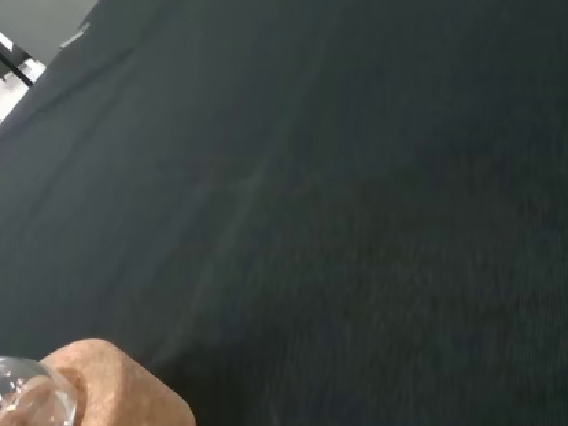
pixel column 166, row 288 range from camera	30.5 centimeters.
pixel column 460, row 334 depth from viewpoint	18.8 centimeters.
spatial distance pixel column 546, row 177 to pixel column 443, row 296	3.9 centimeters.
